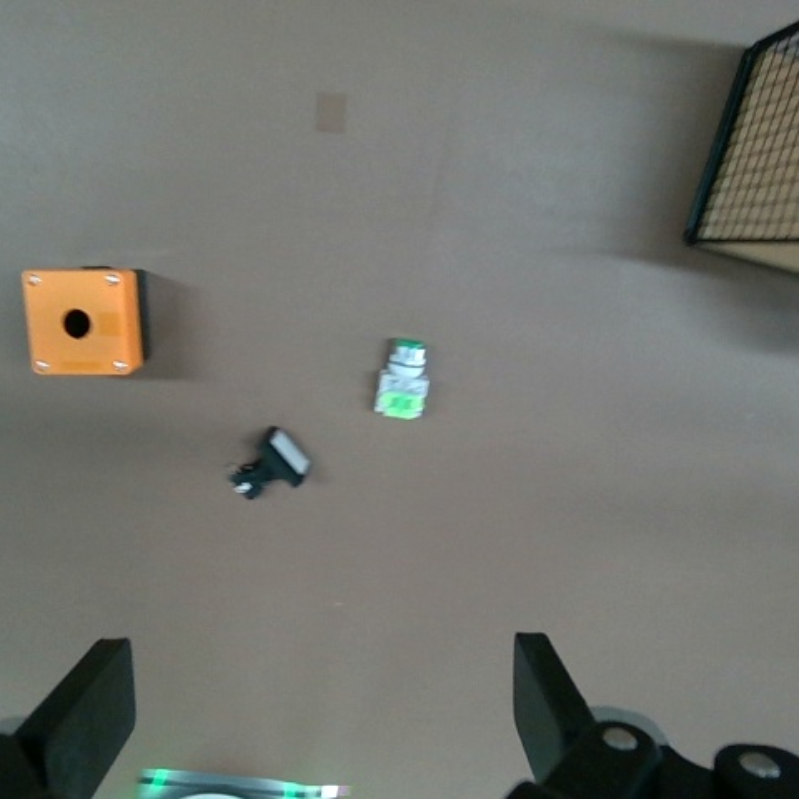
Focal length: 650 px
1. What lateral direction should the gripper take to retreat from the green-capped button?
Left.
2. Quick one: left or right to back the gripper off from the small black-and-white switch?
Right.
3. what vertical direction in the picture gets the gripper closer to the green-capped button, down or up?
Up.
